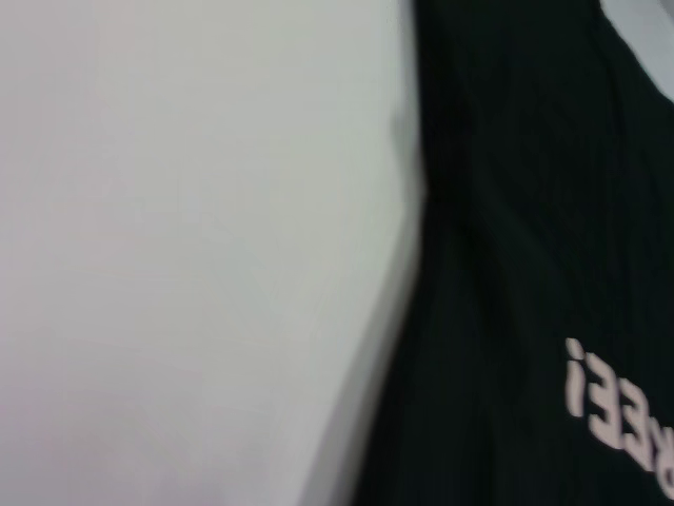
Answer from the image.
I'd like the distance from the camera to the surface at <137, 372>.
A. 18.9 centimeters B. 12.0 centimeters C. 4.8 centimeters D. 7.6 centimeters

A. 18.9 centimeters

Which has the larger depth value, the surface at <497, 257> or the surface at <233, 395>?
A. the surface at <233, 395> B. the surface at <497, 257>

B. the surface at <497, 257>

depth of the surface at <144, 474>
A. 28.2 centimeters B. 44.1 centimeters C. 11.5 centimeters D. 18.0 centimeters

D. 18.0 centimeters

